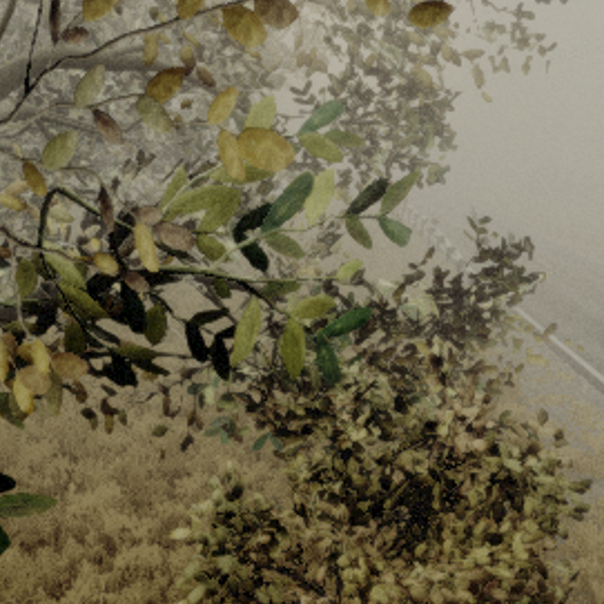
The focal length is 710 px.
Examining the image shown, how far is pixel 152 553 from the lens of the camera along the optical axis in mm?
7975

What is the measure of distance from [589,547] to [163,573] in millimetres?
4803

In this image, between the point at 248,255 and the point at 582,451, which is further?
the point at 582,451

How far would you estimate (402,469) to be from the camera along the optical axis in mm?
4696

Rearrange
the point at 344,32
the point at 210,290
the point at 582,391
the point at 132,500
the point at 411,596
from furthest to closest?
the point at 582,391
the point at 132,500
the point at 344,32
the point at 210,290
the point at 411,596

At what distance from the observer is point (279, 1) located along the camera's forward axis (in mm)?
1577

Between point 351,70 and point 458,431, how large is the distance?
4.82 meters

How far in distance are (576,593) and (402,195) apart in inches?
282

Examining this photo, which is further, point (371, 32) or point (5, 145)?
point (5, 145)

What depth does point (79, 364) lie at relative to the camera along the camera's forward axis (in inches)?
79.2

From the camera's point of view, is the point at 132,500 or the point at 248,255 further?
the point at 132,500

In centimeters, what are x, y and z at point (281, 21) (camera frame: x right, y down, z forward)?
(-3, -59, 158)

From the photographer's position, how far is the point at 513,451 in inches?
180

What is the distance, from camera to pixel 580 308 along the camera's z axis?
20.3 m

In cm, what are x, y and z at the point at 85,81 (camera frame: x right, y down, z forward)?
(-52, -55, 198)

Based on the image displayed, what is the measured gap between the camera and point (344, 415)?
5.03 m

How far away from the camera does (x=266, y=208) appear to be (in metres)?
2.34

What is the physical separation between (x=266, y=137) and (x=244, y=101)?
26.8ft

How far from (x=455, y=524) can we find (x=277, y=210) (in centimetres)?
336

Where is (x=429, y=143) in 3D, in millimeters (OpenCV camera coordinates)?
(1668, -1995, 9012)

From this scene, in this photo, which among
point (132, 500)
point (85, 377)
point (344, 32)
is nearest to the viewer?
point (344, 32)

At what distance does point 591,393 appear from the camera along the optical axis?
13798 millimetres
